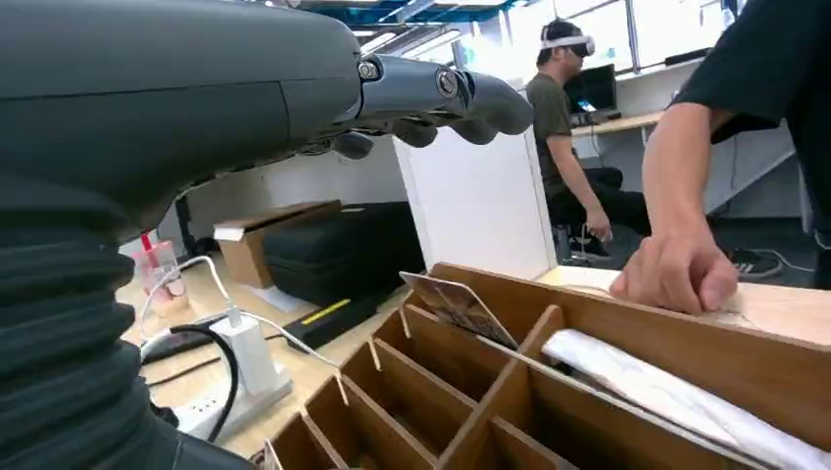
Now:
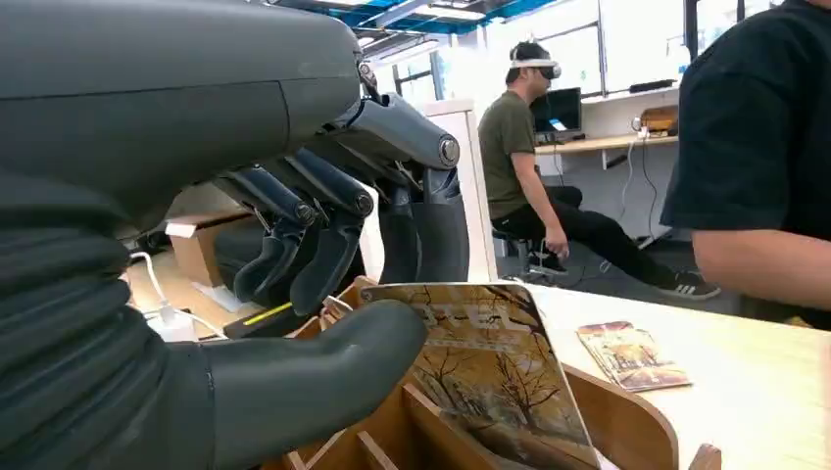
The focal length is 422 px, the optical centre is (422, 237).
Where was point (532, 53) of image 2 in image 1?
[564, 30]
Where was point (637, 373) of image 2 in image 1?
hidden
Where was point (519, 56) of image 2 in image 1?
[551, 35]
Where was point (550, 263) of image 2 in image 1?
[592, 248]
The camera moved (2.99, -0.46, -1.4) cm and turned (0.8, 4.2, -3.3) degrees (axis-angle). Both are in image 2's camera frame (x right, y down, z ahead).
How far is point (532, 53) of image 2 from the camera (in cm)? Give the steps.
In image 1: (564, 30)
Lens distortion: small
Corrected for the turn = (564, 30) rotated by (-0.8, -4.2, 3.3) degrees = (541, 49)
Shift in x = 541 − 532 = 9 px, too small to triangulate
Depth ≈ 174.0 cm
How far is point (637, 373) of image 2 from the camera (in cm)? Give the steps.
In image 1: hidden, so can't triangulate
Depth ≈ 32.2 cm
